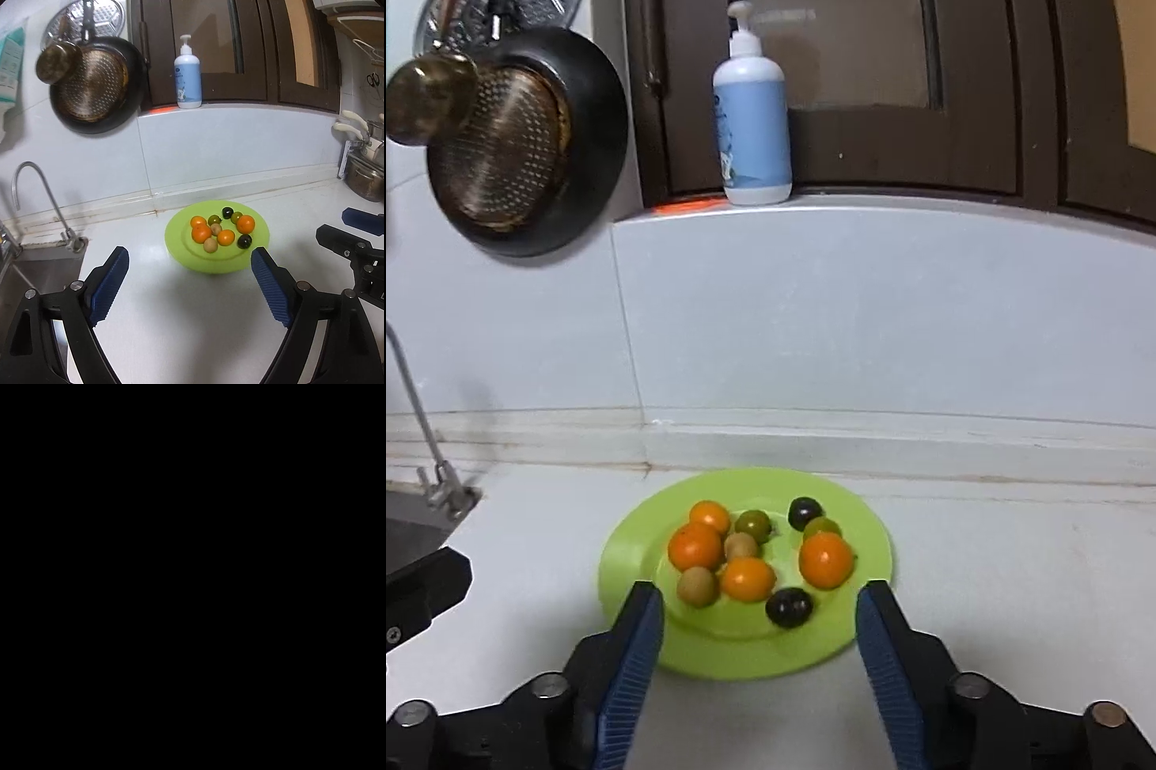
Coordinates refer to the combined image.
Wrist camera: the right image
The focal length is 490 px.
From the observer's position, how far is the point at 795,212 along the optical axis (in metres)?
0.382

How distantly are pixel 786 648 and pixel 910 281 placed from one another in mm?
297

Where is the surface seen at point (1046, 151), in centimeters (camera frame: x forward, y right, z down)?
(37.5, 26.0, -23.4)

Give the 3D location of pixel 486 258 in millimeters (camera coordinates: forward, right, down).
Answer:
(431, -289, -142)

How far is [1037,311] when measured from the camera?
38.0 cm

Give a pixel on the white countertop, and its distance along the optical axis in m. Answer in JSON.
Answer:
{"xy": [1030, 630], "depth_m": 0.276}

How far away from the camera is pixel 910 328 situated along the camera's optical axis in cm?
40.9

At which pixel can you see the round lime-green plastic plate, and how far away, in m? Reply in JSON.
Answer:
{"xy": [635, 550], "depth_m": 0.358}

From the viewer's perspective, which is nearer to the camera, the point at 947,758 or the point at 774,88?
the point at 947,758

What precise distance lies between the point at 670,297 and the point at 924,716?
1.330ft

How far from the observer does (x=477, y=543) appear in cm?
38.9

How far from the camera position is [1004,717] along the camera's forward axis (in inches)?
2.28

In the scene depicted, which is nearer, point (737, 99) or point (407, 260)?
point (737, 99)

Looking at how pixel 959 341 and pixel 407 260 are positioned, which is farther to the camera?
pixel 407 260

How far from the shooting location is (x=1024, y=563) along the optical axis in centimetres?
33.6

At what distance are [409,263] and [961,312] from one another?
23.11 inches

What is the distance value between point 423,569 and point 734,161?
36.9cm

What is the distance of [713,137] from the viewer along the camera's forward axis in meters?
0.423

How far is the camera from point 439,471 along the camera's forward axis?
0.438 m
